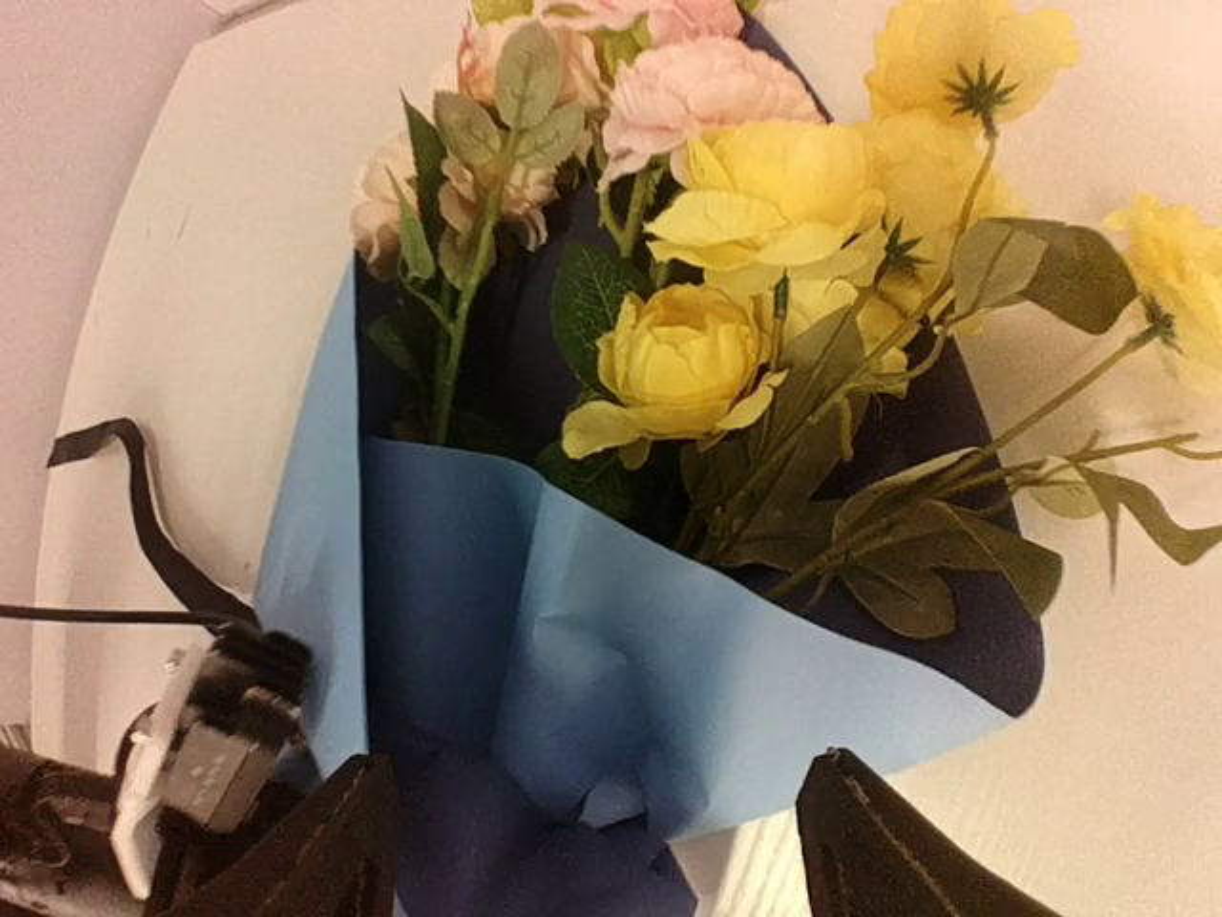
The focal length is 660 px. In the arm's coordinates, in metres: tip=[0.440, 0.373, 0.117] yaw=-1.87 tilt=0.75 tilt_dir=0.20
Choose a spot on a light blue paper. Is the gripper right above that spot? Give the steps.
Light blue paper: pixel (545, 639)
Where the gripper would land: (714, 711)
Error right in the image ≈ -0.044 m
Error up in the image ≈ 0.017 m
Image right, in the arm's axes = (cos(yaw), sin(yaw)) = (cos(-1.87), sin(-1.87)) = (-0.295, -0.956)
Image up, in the arm's axes = (-sin(yaw), cos(yaw)) = (0.956, -0.295)
Move = error right × image right + error up × image up = -0.044 × (-0.295, -0.956) + 0.017 × (0.956, -0.295) = (0.029, 0.037) m
New position = tip + move = (0.440, 0.373) + (0.029, 0.037) = (0.469, 0.410) m
Length of the move = √(0.029² + 0.037²) = 0.047 m
Lined up (within 0.02 m)? 0.047 ≥ 0.02, so no
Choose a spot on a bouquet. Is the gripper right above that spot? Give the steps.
Bouquet: pixel (739, 530)
Where the gripper would land: (714, 711)
Error right in the image ≈ 0.000 m
Error up in the image ≈ 0.046 m
Image right, in the arm's axes = (cos(yaw), sin(yaw)) = (cos(-1.87), sin(-1.87)) = (-0.295, -0.956)
Image up, in the arm's axes = (-sin(yaw), cos(yaw)) = (0.956, -0.295)
Move = error right × image right + error up × image up = 0.000 × (-0.295, -0.956) + 0.046 × (0.956, -0.295) = (0.044, -0.014) m
New position = tip + move = (0.440, 0.373) + (0.044, -0.014) = (0.484, 0.359) m
Length of the move = √(0.044² + (-0.014)²) = 0.046 m
Lined up (within 0.02 m)? 0.046 ≥ 0.02, so no
